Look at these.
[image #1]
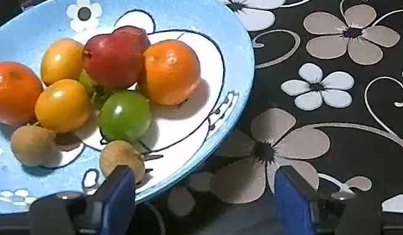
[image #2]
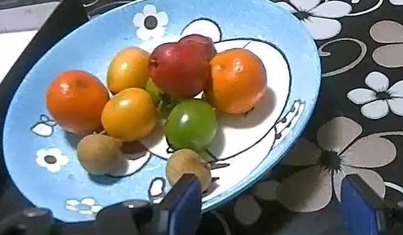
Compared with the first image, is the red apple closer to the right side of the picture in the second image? Yes.
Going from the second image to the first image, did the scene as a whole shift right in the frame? No.
